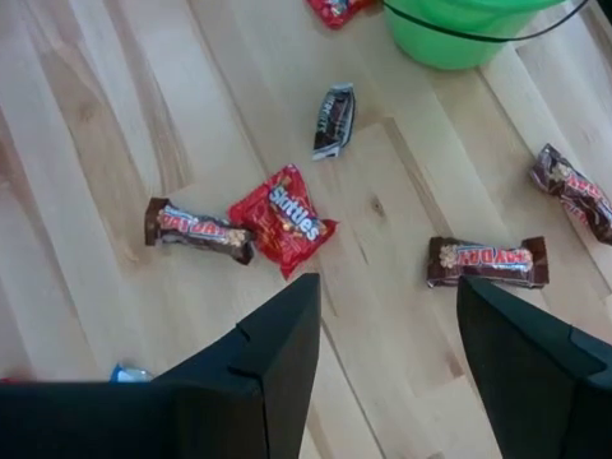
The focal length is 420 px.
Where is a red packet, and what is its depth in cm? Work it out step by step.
Position in the image: (274, 212)
Endpoints: (257, 188), (315, 250)
Span in pixels = sqrt((315 - 257)**2 + (250 - 188)**2) = 85 px
Physical span ~ 7.4 cm
Distance from the camera = focal length * physical span / span in pixels = 420 * 7.4 / 85 = 36.6 cm
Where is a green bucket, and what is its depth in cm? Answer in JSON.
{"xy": [486, 18], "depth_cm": 25.7}
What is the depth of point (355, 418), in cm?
32.7
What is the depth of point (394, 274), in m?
0.345
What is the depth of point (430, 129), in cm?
36.6
